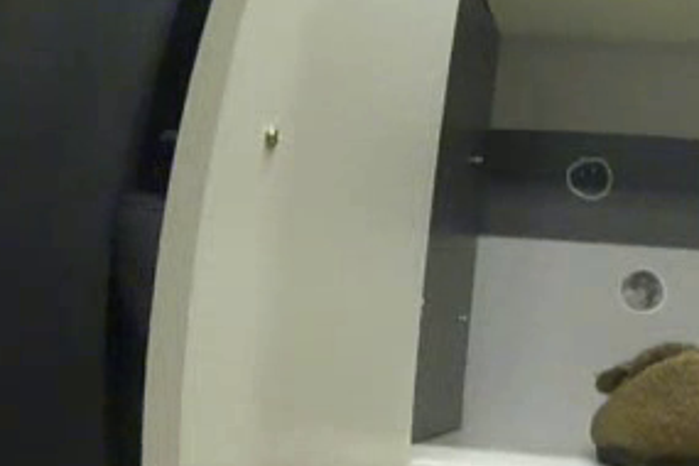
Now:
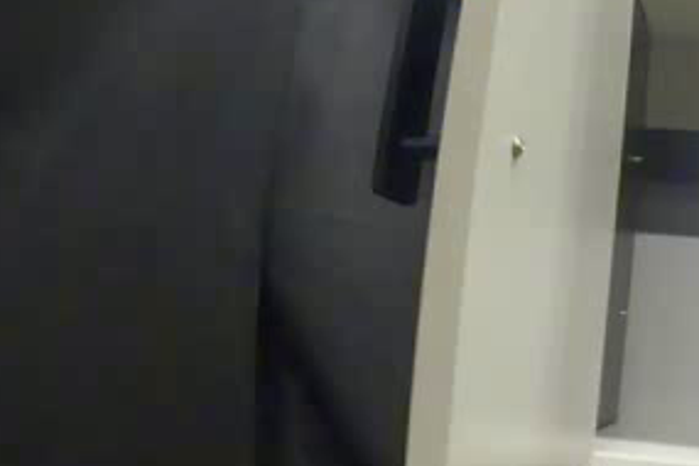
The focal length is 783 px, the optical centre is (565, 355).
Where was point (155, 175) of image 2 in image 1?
[8, 181]
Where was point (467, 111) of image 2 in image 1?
[207, 101]
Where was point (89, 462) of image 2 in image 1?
out of view
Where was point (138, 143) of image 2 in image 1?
out of view
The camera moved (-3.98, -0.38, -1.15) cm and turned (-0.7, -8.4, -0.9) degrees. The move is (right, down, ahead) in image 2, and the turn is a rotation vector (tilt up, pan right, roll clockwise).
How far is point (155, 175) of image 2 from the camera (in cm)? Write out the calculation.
In image 1: (8, 181)
Lens distortion: too large to triangulate
Depth by eye ≈ 76.5 cm
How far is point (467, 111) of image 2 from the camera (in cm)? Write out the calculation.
In image 1: (207, 101)
Lens distortion: too large to triangulate
Depth by eye ≈ 20.9 cm
